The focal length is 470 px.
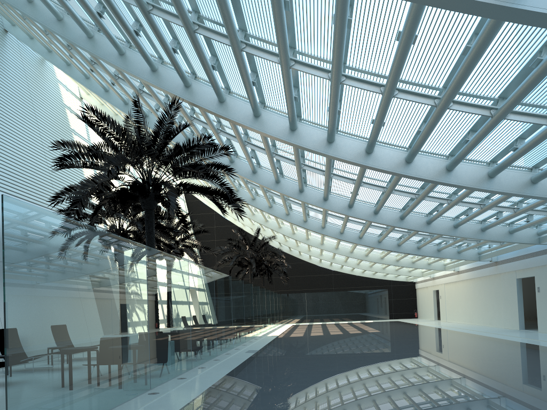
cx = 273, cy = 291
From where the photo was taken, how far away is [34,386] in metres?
5.04

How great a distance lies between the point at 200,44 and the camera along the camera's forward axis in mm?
8981

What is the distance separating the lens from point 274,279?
42.3 meters

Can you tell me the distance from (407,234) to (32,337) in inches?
684

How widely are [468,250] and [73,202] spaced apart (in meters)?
17.1

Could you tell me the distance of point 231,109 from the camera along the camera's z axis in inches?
450

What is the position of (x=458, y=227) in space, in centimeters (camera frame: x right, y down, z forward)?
(666, -230, 1675)

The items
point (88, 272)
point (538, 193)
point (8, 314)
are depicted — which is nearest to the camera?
point (8, 314)

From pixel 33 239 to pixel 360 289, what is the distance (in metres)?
37.9

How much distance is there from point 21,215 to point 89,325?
1.88 m

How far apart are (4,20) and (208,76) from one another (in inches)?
552

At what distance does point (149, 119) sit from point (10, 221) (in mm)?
14591

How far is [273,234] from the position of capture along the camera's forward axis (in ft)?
117

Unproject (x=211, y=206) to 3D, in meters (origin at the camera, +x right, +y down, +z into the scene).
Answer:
(-5.63, -7.79, 42.52)

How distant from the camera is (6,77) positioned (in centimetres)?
1784

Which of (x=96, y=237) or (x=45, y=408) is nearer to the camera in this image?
(x=45, y=408)

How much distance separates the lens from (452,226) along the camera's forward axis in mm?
16763

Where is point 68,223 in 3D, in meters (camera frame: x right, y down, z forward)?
(-2.60, -0.86, 5.89)

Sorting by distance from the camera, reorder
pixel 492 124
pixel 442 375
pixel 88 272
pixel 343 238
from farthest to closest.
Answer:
pixel 343 238 > pixel 442 375 > pixel 492 124 > pixel 88 272

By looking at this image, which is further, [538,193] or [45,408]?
[538,193]

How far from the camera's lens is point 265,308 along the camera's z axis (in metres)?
27.9

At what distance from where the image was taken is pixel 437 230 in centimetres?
1680

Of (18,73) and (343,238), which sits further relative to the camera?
(343,238)
